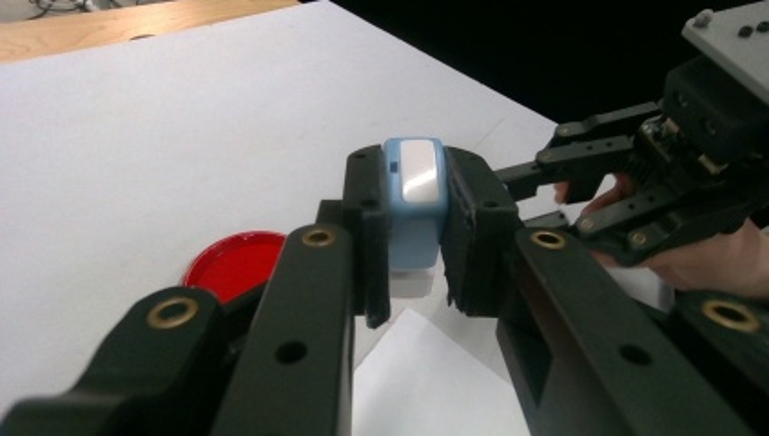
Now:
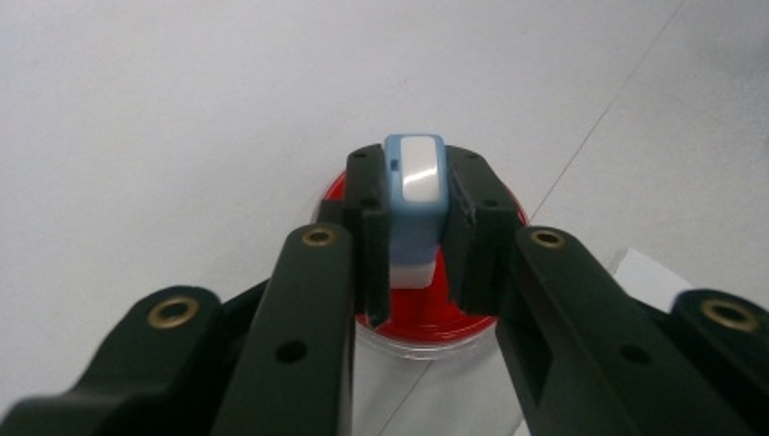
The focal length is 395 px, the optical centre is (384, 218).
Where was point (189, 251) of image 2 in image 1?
[75, 298]
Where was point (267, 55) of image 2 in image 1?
[167, 157]
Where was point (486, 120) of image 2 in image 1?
hidden
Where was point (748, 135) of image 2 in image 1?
hidden
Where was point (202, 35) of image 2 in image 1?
[114, 136]
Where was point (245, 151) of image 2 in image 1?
[137, 226]
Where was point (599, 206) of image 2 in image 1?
hidden
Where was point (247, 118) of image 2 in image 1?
[142, 202]
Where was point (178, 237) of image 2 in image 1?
[68, 286]
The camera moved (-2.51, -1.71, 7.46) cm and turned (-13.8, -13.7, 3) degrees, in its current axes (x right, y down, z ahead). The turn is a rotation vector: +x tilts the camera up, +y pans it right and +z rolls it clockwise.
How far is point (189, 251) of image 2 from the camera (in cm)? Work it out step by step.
Match in image 1: (75, 298)
Lens distortion: small
Without the rotation = (75, 298) rotated by (13.8, 13.7, -3) degrees = (211, 209)
Disparity in y = 209 − 251 = -42 px
Pixels from centre = 209 − 218 = -9 px
Depth = (focal length × move down − pixels from centre × move ahead) ÷ disparity = (395 × (-1.71) − (-9) × 7.46) ÷ (-42) = (-675.45 − (-67.14)) ÷ (-42) = -608.31 ÷ (-42) = 14.5 cm
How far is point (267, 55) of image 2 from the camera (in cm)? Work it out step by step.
Match in image 1: (167, 157)
Lens distortion: small
Without the rotation = (167, 157) rotated by (13.8, 13.7, -3) degrees = (263, 74)
Disparity in y = 74 − 55 = 19 px
Pixels from centre = 74 − 218 = -144 px
Depth = (focal length × move down − pixels from centre × move ahead) ÷ disparity = (395 × (-1.71) − (-144) × 7.46) ÷ 19 = (-675.45 − (-1074.24)) ÷ 19 = 398.79 ÷ 19 = 21.0 cm
